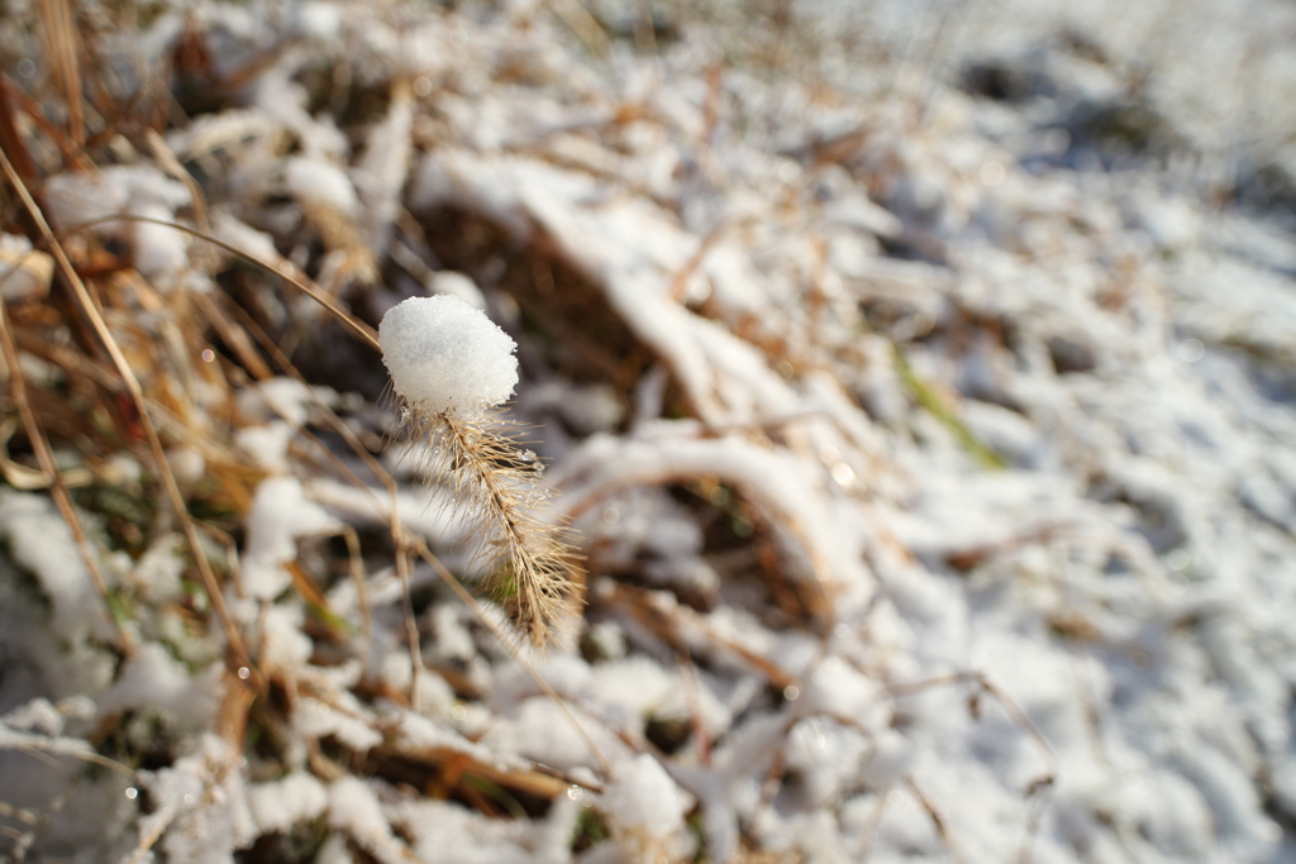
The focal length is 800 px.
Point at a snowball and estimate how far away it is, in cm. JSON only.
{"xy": [447, 356], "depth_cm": 13.6}
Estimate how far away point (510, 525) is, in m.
0.163
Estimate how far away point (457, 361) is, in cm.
13.6
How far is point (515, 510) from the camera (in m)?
0.166
